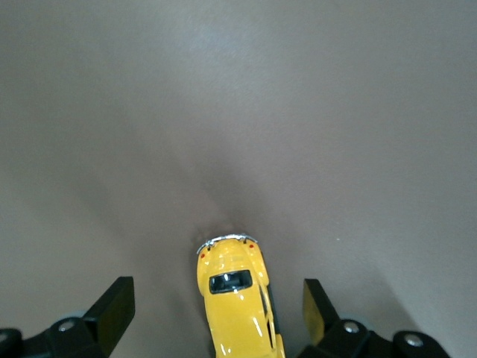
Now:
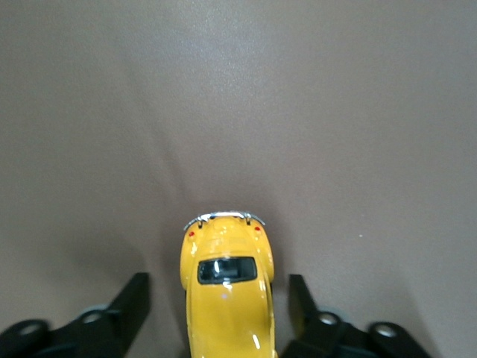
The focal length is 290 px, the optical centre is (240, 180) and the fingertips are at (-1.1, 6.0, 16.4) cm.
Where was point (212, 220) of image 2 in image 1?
[216, 243]
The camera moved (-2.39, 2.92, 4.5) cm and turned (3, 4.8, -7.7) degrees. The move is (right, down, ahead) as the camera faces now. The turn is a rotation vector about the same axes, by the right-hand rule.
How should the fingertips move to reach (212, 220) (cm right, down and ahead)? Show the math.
Same point in image 1: (216, 243)
Lens distortion: small
Corrected for the turn = (216, 243) rotated by (-3, -4.8, 7.7) degrees = (181, 254)
Disparity in y = 254 - 220 = 34 px
Pixels from centre = 254 - 180 = 74 px
Depth = (focal length * move down - pixels from centre * move ahead) / disparity = (290 * 2.92 - 74 * 4.5) / 34 = (846.8 - 333) / 34 = 513.8 / 34 = 15.1 cm
Right of the camera = (x - centre x) * depth / focal length = (212 - 240) * 15.1 / 290 = -1.5 cm
Down from the camera = (y - centre y) * depth / focal length = (220 - 180) * 15.1 / 290 = 2.1 cm
From the fingertips = (right, down, depth) - fingertips = (-1.5, 2.1, 15.1) - (-1.1, 6.0, 16.4) = (-0.4, -3.9, -1.3) cm
Between the fingers? no
